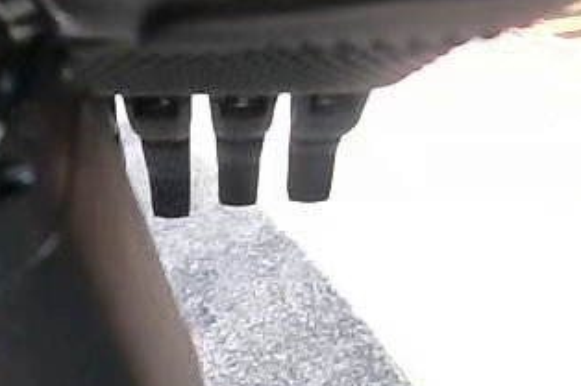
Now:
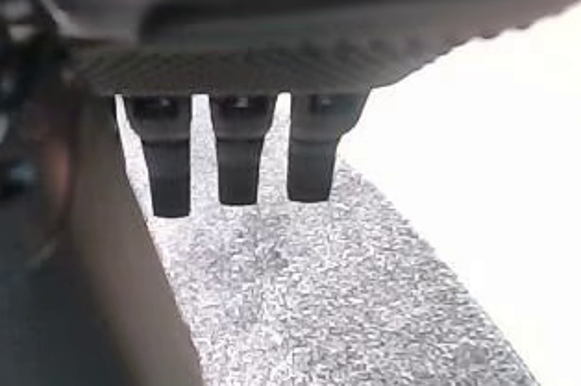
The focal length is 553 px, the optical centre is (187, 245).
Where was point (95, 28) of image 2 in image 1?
on the gripper
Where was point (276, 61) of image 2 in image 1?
on the gripper
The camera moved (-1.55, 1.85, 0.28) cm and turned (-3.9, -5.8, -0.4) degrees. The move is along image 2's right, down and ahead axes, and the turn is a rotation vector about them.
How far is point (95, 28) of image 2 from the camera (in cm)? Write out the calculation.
Same point in image 1: it moves with the camera, so can't triangulate
Depth ≈ 5.7 cm
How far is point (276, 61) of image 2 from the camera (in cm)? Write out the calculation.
Same point in image 1: it moves with the camera, so can't triangulate
Depth ≈ 6.7 cm
